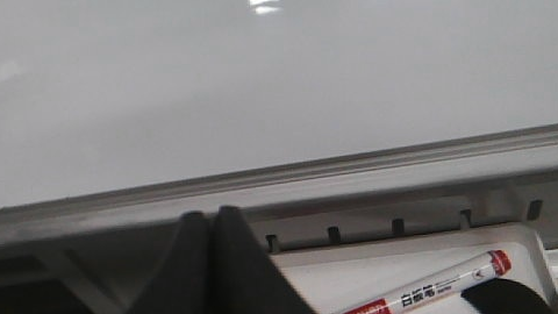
<question>Given the gripper's current pointing direction, how far ahead of the fingertips is the red-capped marker at pixel (417, 295)?
[a] 0.189 m
[b] 0.093 m</question>
<answer>[a]</answer>
<question>The white tray at pixel (535, 240): still ahead of the fingertips after they advance 0.4 m in the direction they face?
[a] Yes
[b] No</question>
<answer>[b]</answer>
<question>For the white tray at pixel (535, 240), what's the left/right correction for the gripper?
[a] 0.197 m right
[b] 0.197 m left</question>
<answer>[a]</answer>
<question>Compared with the jaws, is the red-capped marker at pixel (417, 295) on the left or the right?
[a] left
[b] right</question>
<answer>[b]</answer>
<question>Please report the up or down distance, in the wrist camera image, between the gripper's pointing line and the red-capped marker at pixel (417, 295).
[a] 0.169 m down
[b] 0.169 m up</question>
<answer>[a]</answer>
